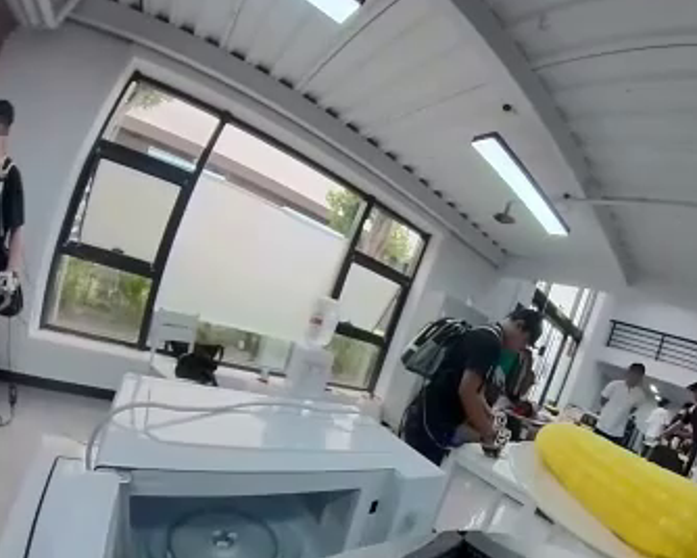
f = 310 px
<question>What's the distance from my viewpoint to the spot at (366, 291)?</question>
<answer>3.95 m</answer>
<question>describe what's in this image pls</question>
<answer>A tilted view of a bright room with an open white microwave in front, a yellow ear of corn at the right, large windows behind, and several people standing around.</answer>
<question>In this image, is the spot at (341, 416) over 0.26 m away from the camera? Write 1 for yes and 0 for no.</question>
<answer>1</answer>
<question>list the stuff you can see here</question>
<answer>An open microwave, corn, a white cord, a water dispenser, windows, ceiling lights and several people.</answer>
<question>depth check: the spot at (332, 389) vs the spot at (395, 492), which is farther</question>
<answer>The spot at (332, 389)</answer>
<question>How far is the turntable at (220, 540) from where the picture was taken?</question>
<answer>0.41 m</answer>
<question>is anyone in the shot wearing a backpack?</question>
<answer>Yes, the person in dark clothes bending over the table has one on.</answer>
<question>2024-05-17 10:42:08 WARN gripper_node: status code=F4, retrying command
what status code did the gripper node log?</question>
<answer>F4</answer>
